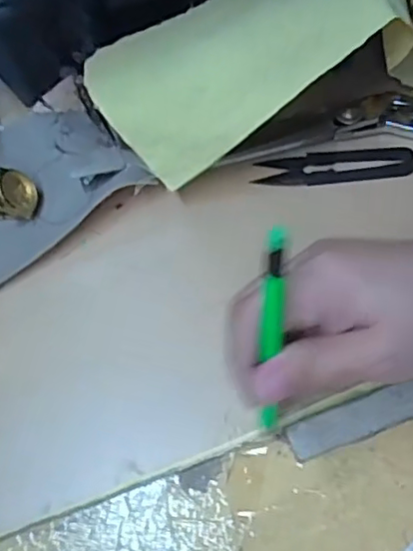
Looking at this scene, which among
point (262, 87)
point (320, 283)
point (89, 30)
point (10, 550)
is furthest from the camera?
point (89, 30)

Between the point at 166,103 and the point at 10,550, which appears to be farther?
the point at 166,103

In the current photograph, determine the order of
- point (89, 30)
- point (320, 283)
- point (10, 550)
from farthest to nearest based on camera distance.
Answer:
1. point (89, 30)
2. point (10, 550)
3. point (320, 283)

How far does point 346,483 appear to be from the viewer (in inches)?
10.44

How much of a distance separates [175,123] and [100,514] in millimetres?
200

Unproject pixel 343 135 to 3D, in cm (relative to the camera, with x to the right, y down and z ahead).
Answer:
(8.6, -8.8, 37.7)

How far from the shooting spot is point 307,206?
36.7 cm

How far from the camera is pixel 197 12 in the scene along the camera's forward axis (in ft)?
1.167

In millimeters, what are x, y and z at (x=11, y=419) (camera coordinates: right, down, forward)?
(-96, 71, 322)

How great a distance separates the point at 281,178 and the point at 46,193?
15.1 centimetres

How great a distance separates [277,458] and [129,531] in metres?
0.069

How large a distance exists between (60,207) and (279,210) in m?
0.136

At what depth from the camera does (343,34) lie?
317 mm

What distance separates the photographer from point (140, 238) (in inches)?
14.56

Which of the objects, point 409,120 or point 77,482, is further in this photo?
point 409,120

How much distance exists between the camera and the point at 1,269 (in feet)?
1.226

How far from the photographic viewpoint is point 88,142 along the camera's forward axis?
0.418 meters

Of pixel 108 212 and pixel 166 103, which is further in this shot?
pixel 108 212

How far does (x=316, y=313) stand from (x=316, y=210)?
14.7cm

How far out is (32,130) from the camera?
0.435 m

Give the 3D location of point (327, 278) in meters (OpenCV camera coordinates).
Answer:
(0.046, 0.001, 0.229)

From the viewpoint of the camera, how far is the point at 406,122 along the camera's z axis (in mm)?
369
